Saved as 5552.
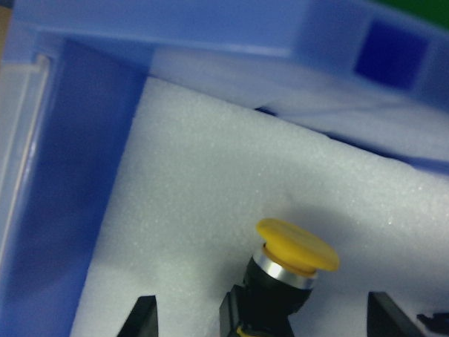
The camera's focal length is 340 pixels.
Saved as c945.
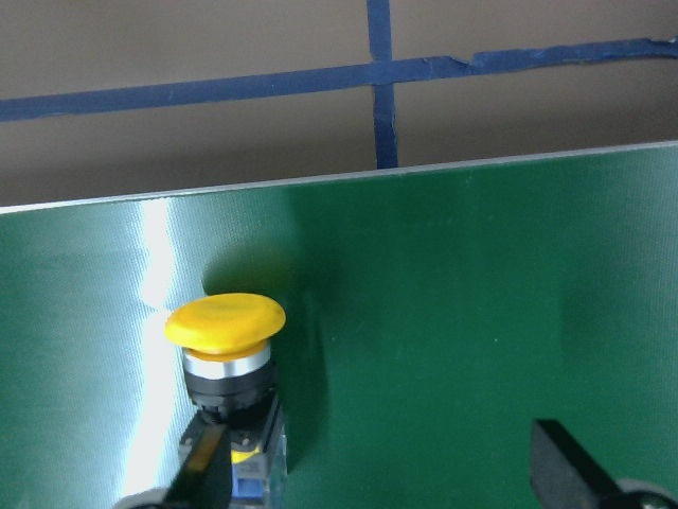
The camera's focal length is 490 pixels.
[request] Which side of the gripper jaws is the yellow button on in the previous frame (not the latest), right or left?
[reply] right
